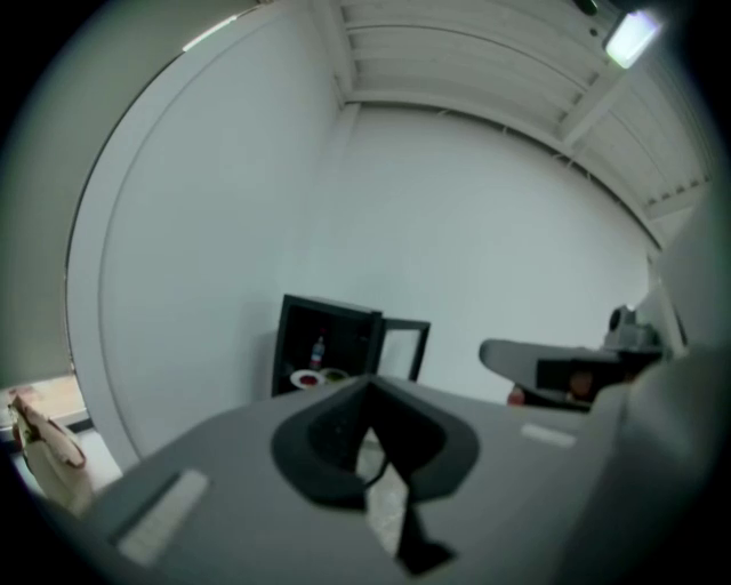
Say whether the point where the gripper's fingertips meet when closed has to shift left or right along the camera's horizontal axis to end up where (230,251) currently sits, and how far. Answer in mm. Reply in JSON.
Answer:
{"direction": "left", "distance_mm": 575}

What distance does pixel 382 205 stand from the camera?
3.334 ft

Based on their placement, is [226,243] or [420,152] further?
[420,152]

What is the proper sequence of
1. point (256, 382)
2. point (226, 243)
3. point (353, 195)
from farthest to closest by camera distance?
point (353, 195) > point (256, 382) > point (226, 243)

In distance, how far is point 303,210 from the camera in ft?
3.366

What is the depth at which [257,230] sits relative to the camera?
2.344 ft

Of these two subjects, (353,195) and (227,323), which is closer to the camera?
(227,323)

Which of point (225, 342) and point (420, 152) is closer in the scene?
point (225, 342)

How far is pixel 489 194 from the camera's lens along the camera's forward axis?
0.940m

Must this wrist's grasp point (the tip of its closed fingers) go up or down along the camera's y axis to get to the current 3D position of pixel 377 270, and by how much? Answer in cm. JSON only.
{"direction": "up", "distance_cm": 18.2}

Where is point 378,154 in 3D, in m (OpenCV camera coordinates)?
(0.085, -1.001, 1.053)

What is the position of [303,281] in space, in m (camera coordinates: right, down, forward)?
(-0.394, -0.067, 1.027)

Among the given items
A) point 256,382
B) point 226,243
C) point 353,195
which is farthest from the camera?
point 353,195

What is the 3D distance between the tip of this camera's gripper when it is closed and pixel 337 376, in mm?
819

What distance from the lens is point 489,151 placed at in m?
0.961

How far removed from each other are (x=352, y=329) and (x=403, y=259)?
48.9 cm

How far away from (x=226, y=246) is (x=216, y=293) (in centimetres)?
19.4

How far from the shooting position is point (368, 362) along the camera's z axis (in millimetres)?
518

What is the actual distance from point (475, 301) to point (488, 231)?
1.497 feet

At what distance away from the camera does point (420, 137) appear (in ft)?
3.393

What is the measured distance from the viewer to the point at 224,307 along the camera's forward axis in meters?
0.612

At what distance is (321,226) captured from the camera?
3.419 feet

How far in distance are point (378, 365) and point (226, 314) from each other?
2.201 ft

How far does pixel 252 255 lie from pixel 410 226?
0.876 metres

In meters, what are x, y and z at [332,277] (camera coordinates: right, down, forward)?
(-0.203, -0.092, 1.014)

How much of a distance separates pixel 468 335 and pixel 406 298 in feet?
1.422

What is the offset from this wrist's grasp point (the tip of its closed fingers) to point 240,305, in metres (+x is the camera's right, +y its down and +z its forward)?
(-0.599, 0.009, 0.590)
